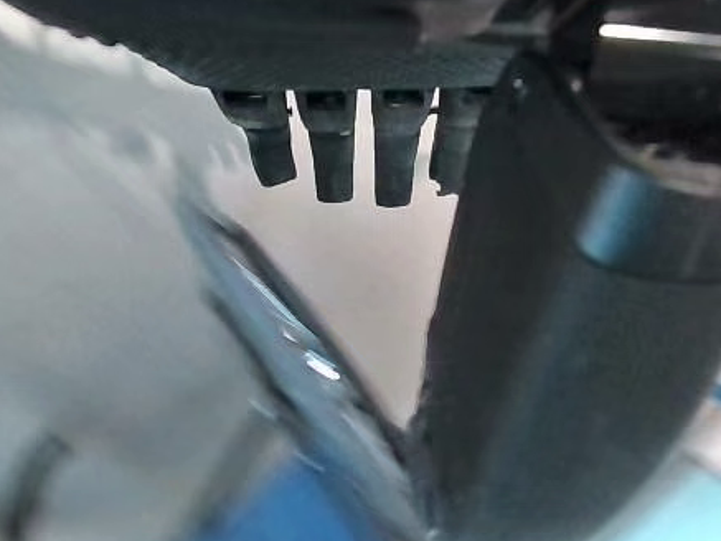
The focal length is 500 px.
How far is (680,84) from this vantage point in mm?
45

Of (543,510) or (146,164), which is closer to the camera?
(543,510)

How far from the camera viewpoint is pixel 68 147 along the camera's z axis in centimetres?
53.5

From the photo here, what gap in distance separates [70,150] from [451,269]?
0.583 metres

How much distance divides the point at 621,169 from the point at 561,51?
1.7cm

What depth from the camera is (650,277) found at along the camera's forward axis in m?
0.042

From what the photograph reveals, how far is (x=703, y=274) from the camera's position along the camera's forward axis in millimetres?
42

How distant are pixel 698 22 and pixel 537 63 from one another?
0.014 metres

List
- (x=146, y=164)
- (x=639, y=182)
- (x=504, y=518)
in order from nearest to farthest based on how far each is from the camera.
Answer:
(x=639, y=182)
(x=504, y=518)
(x=146, y=164)

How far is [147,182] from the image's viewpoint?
577 mm

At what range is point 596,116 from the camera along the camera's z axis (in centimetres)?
4.4

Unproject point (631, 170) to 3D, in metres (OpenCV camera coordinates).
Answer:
(0.022, -0.008, 0.039)

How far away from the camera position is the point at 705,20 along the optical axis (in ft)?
0.143

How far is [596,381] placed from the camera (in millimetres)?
48

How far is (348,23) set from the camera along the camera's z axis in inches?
2.07

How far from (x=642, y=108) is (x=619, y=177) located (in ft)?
0.039

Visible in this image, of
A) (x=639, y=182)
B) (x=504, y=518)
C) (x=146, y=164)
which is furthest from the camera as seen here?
(x=146, y=164)

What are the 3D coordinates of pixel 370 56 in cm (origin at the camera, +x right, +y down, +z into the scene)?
(0.1, -2.6, 6.0)

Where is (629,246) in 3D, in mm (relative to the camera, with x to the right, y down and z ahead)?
(23, -2, 41)

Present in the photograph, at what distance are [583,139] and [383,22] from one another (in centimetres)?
2.4

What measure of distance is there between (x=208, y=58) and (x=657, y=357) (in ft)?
0.196

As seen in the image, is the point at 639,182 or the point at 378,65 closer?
the point at 639,182

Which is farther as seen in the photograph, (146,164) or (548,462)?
(146,164)
